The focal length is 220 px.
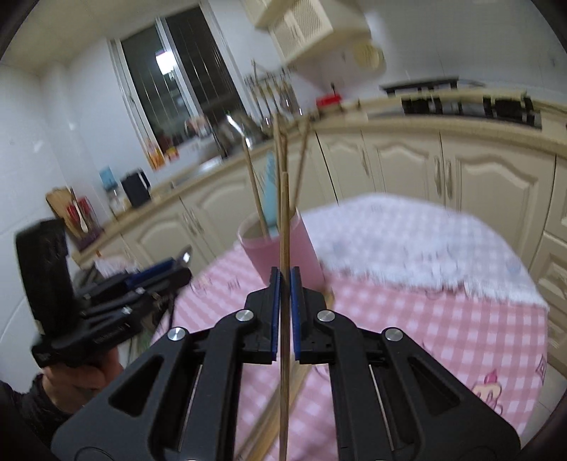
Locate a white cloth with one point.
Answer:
[408,241]

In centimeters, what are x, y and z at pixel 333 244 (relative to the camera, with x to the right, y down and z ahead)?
(8.2, 4.4, 36.3)

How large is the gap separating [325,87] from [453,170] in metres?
1.604

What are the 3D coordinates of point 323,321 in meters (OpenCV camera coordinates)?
(0.015, 0.040, 0.077)

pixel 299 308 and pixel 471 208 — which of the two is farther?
pixel 471 208

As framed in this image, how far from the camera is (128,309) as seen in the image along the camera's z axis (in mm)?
114

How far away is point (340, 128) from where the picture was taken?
1.031 meters

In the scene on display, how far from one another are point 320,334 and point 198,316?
31.7cm

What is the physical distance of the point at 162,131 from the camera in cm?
148.6

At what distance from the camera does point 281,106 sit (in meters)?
1.686

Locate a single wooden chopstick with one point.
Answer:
(284, 227)

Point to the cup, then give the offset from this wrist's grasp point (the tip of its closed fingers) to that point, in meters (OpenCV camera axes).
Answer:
(305, 248), offset (0.023, 0.000, 0.133)

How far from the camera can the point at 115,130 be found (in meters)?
1.209

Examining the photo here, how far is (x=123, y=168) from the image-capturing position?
132.6cm

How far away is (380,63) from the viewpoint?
3.549 feet

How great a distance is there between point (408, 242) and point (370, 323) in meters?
0.145

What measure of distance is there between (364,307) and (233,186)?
1.060 meters

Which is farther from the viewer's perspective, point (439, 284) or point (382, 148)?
point (382, 148)

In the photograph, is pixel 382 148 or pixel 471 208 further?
pixel 382 148

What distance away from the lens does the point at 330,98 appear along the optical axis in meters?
1.586
